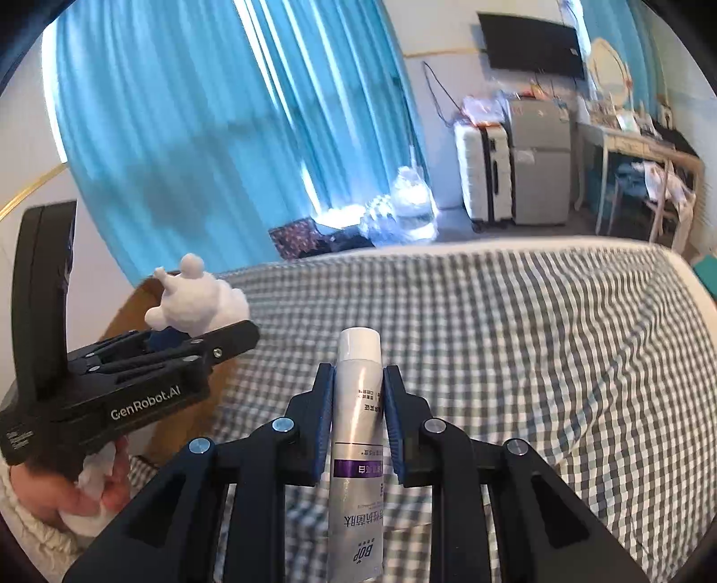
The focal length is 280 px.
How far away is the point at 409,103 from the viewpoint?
1454 mm

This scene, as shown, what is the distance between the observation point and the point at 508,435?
0.227 m

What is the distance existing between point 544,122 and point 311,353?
1619mm

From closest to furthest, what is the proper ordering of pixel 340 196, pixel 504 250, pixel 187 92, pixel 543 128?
pixel 504 250 < pixel 187 92 < pixel 543 128 < pixel 340 196

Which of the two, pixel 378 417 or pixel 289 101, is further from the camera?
pixel 289 101

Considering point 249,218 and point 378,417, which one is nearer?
point 378,417

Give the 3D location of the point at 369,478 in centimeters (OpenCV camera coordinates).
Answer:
(0.4, 6.4, 8.5)

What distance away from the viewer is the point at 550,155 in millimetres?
1109

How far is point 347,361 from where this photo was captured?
0.110 metres

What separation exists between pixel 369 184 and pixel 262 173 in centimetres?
82.1

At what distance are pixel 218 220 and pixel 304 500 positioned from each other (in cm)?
121.2

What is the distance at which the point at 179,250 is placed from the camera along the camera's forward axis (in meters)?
0.934

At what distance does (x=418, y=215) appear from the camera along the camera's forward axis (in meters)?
1.458

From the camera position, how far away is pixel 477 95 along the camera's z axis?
127.7 cm

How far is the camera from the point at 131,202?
0.700 m

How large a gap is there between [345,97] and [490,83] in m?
0.989

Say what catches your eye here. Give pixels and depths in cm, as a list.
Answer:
- smooth silvery-white tube (359, 431): 9.4 cm

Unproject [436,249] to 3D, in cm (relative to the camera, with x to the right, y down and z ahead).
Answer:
(13.5, -8.8, 45.7)
